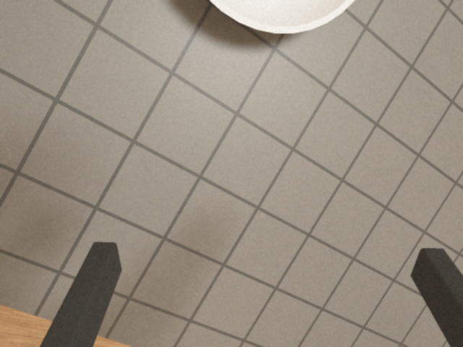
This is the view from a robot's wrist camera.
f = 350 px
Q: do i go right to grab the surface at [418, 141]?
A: yep
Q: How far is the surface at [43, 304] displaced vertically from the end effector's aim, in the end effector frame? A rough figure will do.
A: 89mm down
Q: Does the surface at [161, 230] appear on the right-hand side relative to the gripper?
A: nope
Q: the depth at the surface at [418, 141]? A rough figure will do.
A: 233mm
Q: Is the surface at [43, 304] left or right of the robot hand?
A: left
